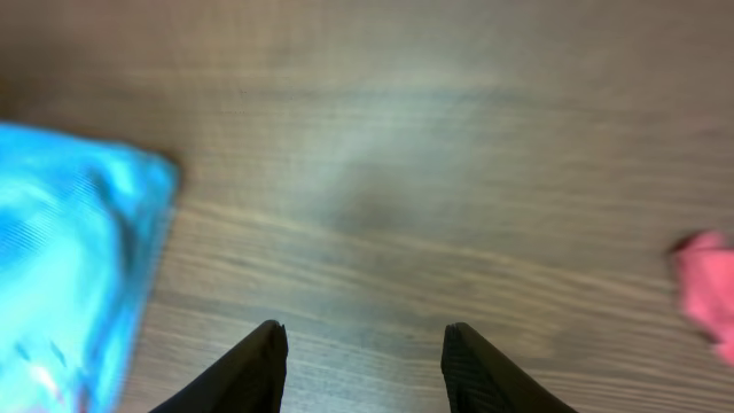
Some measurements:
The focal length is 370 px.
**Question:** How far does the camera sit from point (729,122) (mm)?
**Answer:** Roughly 267 mm

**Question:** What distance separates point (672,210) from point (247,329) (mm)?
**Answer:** Roughly 331 mm

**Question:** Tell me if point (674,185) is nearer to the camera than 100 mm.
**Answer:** No

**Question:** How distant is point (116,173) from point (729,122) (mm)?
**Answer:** Roughly 449 mm

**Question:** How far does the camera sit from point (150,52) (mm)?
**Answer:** Roughly 271 mm

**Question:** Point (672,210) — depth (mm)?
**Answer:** Roughly 272 mm

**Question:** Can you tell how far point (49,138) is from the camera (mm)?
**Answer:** Roughly 274 mm

